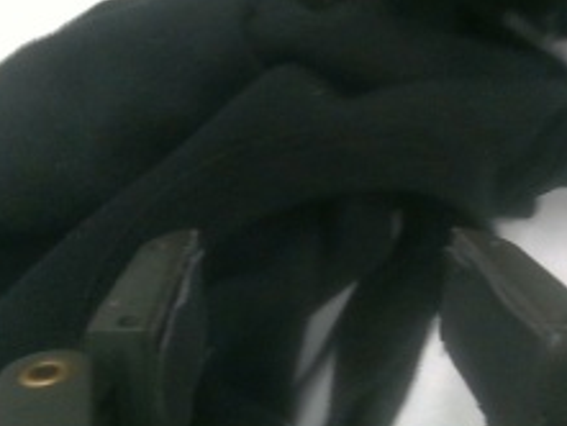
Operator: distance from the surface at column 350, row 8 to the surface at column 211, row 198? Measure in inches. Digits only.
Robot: 3.3
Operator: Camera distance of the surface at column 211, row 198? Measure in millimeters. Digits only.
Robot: 116
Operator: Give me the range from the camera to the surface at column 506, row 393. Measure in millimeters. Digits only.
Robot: 78
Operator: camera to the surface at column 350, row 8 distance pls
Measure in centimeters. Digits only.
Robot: 16.8
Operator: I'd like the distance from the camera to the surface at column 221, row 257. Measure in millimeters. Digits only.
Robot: 115
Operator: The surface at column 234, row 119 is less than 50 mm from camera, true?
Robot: No.
